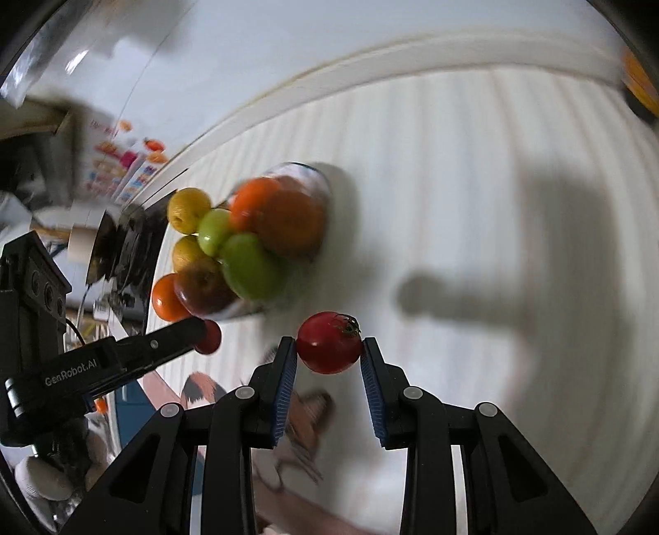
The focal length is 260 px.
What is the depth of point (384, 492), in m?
0.15
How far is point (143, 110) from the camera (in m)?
0.30
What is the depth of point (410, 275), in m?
0.18
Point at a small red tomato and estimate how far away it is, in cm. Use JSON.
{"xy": [328, 340], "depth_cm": 10.6}
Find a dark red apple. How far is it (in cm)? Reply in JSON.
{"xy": [202, 288], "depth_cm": 23.6}
